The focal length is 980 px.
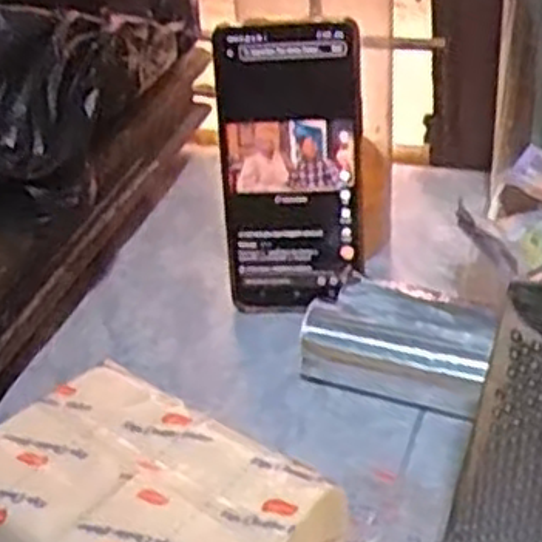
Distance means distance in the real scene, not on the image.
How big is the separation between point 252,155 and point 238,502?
0.231m

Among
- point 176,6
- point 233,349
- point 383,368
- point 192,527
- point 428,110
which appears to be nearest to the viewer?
point 192,527

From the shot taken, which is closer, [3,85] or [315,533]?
[315,533]

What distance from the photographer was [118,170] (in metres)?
0.607

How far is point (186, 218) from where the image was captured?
682mm

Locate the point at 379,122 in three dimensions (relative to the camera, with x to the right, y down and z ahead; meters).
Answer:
(0.063, -0.087, 0.574)

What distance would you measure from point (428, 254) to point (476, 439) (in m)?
0.269

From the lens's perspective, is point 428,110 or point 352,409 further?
point 428,110

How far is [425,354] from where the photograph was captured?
0.474m

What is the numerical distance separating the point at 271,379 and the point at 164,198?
0.696 feet

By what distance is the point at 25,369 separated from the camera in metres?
0.539

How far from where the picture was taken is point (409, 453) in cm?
47.6

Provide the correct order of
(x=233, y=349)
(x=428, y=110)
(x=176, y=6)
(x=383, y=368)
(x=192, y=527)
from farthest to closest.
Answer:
(x=428, y=110), (x=176, y=6), (x=233, y=349), (x=383, y=368), (x=192, y=527)

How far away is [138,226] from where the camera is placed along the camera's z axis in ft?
2.156

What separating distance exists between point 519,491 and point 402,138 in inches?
18.32

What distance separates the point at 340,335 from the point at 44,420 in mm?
163

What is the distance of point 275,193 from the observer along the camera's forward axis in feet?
1.780

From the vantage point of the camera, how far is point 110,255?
62.3 cm

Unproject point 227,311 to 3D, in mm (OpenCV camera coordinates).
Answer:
(-26, 24, 582)

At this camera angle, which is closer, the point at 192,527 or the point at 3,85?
the point at 192,527

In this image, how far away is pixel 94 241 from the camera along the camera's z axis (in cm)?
59.5

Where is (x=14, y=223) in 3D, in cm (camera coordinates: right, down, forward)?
(-13.3, -2.5, 50.4)

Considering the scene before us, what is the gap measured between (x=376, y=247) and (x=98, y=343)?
18.2 cm
